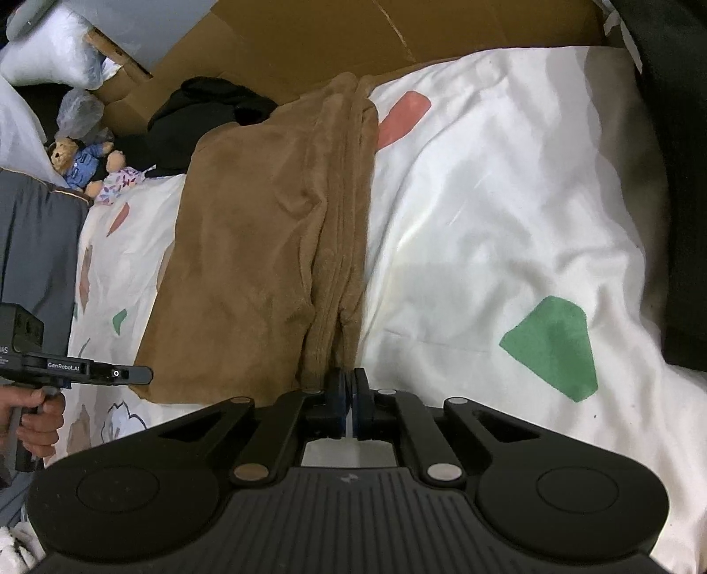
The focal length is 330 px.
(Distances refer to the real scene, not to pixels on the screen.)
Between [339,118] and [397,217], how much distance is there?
0.369 feet

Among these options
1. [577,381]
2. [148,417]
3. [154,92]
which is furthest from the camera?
[154,92]

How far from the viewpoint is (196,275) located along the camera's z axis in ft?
0.84

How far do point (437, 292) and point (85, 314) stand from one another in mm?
792

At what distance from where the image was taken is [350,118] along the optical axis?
0.24 m

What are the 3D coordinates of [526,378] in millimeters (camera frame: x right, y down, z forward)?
(79, 35, 132)

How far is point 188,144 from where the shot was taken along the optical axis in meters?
0.47

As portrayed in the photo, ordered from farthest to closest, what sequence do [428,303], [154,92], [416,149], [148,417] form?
[154,92], [148,417], [416,149], [428,303]

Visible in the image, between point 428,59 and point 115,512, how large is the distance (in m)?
0.44

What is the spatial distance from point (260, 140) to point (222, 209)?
83 mm

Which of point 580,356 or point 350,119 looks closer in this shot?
point 580,356

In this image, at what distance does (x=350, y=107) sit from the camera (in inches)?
9.85

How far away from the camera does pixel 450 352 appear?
0.16m

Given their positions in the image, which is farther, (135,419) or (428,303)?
(135,419)

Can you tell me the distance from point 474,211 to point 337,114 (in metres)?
0.15

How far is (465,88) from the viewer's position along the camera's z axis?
8.64 inches

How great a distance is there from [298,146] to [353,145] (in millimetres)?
53

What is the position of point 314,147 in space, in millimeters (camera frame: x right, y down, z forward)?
(-30, -121, 239)

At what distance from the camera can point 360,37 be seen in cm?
30.1

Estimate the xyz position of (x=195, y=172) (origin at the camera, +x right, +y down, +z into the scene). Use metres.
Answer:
(-0.174, -0.143, 0.317)

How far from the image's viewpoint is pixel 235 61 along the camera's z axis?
0.41 m

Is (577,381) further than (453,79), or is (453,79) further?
(453,79)

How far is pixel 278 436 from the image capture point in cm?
7.0
